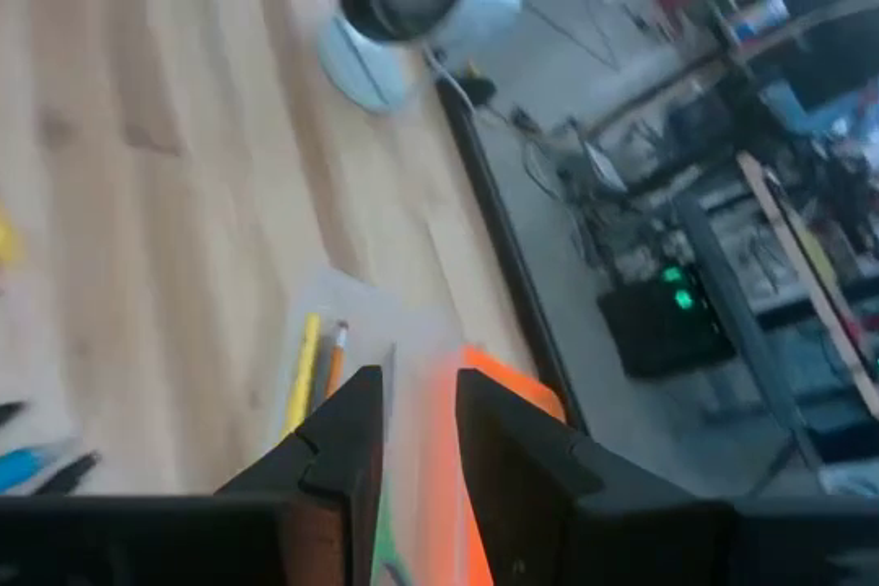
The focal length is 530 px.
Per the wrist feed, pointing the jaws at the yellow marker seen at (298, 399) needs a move down.
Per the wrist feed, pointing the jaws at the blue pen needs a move down.
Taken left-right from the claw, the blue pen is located 151 millimeters to the left.
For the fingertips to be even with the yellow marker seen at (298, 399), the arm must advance 170 millimeters.
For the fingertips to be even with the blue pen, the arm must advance 74 millimeters.
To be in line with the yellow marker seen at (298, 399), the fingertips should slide 53 millimeters to the left.
